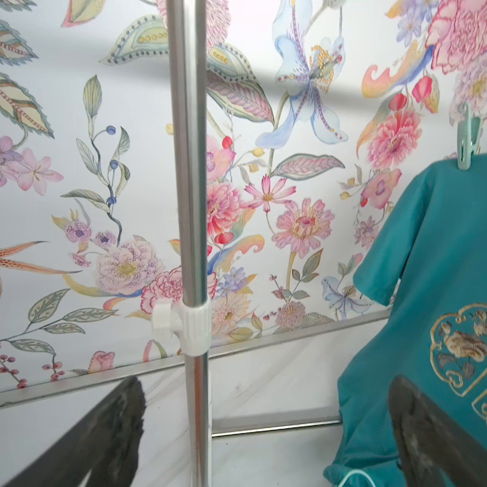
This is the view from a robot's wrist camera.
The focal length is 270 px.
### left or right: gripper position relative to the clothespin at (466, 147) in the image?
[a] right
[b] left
b

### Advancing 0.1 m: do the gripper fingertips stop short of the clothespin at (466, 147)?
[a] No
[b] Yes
b

